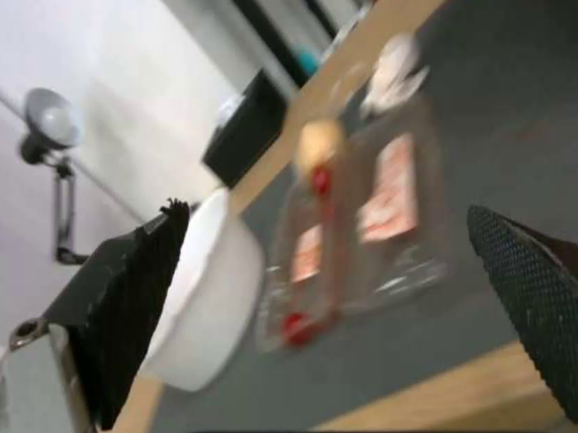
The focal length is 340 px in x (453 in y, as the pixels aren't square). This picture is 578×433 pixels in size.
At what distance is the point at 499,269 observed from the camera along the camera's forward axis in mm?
101

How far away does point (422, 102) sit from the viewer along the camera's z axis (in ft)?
1.229

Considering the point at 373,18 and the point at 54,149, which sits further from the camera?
the point at 54,149

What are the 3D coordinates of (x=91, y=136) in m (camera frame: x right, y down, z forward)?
(-0.572, -0.175, 0.990)

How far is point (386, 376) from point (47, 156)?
86.6 centimetres

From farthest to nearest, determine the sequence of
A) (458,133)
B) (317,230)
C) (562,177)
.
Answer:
(317,230) > (458,133) > (562,177)

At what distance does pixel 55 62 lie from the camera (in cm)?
88.5

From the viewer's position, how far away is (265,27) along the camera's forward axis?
89.8 centimetres

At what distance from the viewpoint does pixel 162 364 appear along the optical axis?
40.2 cm

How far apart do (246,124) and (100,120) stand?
48.5 centimetres

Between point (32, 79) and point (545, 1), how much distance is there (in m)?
1.126

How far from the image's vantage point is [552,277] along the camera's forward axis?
0.260ft

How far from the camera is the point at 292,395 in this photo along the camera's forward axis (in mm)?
326

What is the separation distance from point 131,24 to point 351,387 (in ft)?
2.675

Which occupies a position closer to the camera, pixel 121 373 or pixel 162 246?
pixel 121 373

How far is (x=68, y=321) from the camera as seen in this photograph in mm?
74

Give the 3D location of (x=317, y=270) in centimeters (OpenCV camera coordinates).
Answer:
(3.2, 4.4, 36.2)

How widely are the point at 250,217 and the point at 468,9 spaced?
1.439 ft

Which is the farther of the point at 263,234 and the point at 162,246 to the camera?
the point at 263,234

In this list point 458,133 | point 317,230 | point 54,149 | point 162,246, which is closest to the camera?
point 162,246

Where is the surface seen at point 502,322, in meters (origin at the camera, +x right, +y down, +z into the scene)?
(0.133, 0.050, 0.201)

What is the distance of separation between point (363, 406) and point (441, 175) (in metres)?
0.166

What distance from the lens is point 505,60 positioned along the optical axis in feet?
0.983
